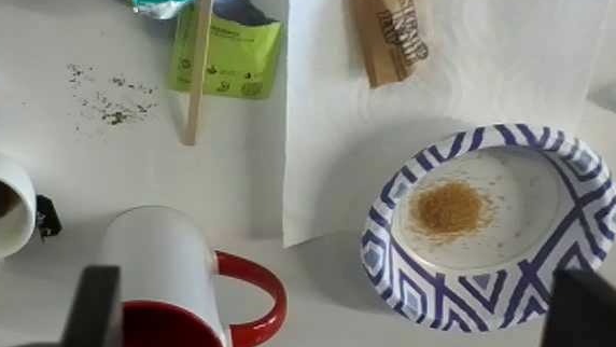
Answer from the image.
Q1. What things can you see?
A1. I can see a white mug with a red handle, part of a white cup, a patterned plate with brown grains, a wooden stick, a torn green packet, a brown packet, a white sheet and some dark crumbs.

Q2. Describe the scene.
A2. A white surface holds a mug with a red inside and handle, and a blue-and-white patterned plate with a small pile of brown grains. A torn green packet, a wooden stick and scattered dark crumbs are at the upper left, and a brown packet rests on a white sheet at the top. Part of a white cup shows at the left edge, and dark gripper fingers are blurred at the lower sides.

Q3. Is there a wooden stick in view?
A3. Yes, a thin wooden stick lies across a green packet.

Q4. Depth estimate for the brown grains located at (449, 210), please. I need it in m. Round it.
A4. around 0.52 m

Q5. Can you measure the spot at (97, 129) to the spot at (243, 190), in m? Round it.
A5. around 0.10 m

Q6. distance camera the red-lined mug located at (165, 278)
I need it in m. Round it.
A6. around 0.43 m

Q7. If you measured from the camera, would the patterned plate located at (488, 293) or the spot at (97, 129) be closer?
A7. the spot at (97, 129)

